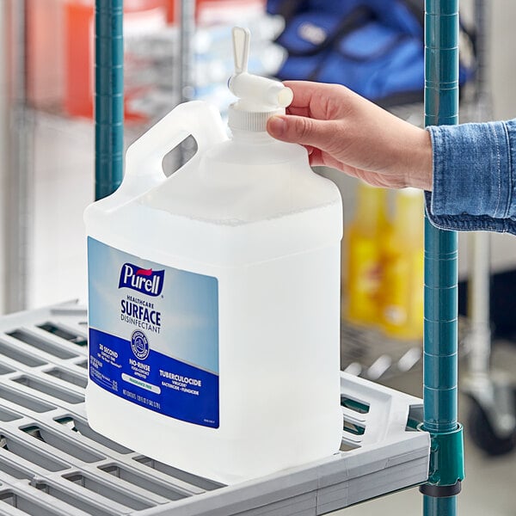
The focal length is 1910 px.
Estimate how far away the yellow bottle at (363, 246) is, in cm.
385.5
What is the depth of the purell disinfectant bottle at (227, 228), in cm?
128.8
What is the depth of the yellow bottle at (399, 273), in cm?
381.4
